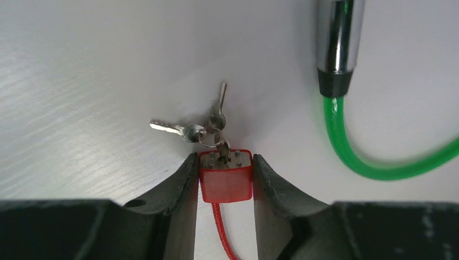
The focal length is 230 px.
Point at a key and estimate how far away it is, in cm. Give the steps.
Pixel: (190, 132)
Edges: (153, 128), (204, 134)
Size in the image = sqrt((204 - 153)^2 + (134 - 128)^2) = 51 px
Actual size: about 3.0 cm
Distance from the camera = focal length * actual size / size in the image = 230 * 3.0 / 51 = 13.5 cm
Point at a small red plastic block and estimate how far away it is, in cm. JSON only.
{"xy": [225, 183], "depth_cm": 13.5}
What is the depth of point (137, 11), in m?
0.10
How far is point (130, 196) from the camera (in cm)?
15.1
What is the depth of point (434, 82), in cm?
19.2
